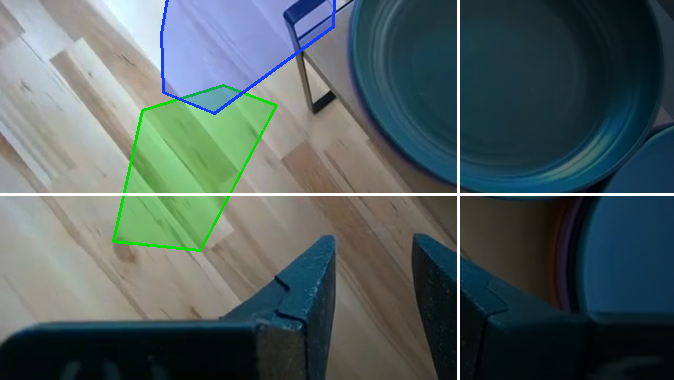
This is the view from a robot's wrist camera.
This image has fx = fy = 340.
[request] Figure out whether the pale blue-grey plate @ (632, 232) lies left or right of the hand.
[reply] right
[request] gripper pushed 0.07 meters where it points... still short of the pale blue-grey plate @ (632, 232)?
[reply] yes
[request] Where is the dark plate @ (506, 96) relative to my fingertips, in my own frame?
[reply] right 0.094 meters, then up 0.035 meters, then forward 0.134 meters
